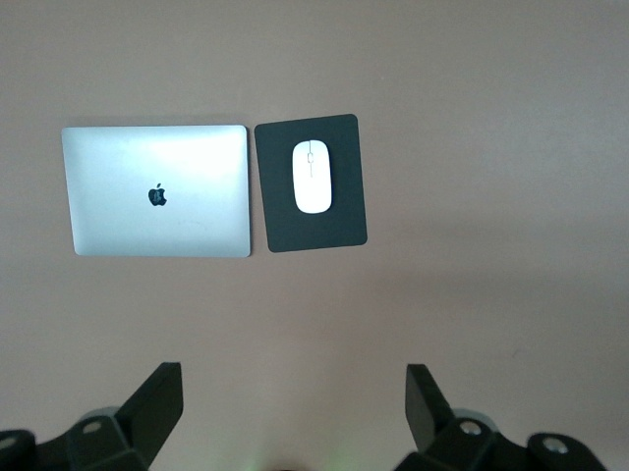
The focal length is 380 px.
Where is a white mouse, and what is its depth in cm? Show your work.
Position in the image: (311, 157)
Edges: (309, 140), (313, 213)
Size in the image = sqrt((313 - 309)^2 + (213 - 140)^2) = 73 px
True size: about 11.4 cm
Depth = focal length * true size / size in the image = 380 * 11.4 / 73 = 59.3 cm
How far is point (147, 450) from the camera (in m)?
0.127
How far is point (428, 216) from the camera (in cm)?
61.6
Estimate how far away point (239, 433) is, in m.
0.699
